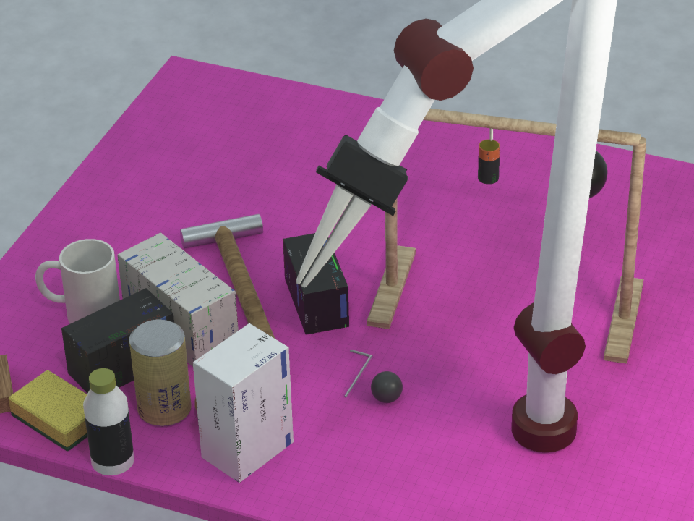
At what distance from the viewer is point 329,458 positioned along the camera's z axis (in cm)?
236.5

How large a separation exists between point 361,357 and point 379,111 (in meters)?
0.55

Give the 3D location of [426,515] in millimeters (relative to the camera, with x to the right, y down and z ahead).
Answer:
(92, 295, 2289)

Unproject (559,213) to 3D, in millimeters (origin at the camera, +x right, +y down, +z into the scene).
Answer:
(232, -52, 2164)

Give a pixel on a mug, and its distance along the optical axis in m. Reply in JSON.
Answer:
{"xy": [83, 278], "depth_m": 2.497}

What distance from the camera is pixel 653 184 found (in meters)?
2.78

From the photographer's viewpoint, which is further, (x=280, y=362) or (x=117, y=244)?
(x=117, y=244)

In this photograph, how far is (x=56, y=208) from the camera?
9.057 feet

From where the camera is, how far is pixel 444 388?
2456 millimetres

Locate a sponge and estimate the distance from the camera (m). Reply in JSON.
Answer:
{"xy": [51, 409], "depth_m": 2.396}

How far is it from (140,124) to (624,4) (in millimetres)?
2128

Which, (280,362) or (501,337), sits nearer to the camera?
(280,362)

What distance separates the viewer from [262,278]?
263.0cm

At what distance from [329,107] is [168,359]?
2.335 feet

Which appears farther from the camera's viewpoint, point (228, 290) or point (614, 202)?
point (614, 202)

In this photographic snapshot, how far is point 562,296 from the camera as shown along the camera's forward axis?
87.88 inches

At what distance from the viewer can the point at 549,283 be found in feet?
7.30

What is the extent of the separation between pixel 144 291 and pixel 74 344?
0.12 metres

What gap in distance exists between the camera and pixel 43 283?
8.378 feet
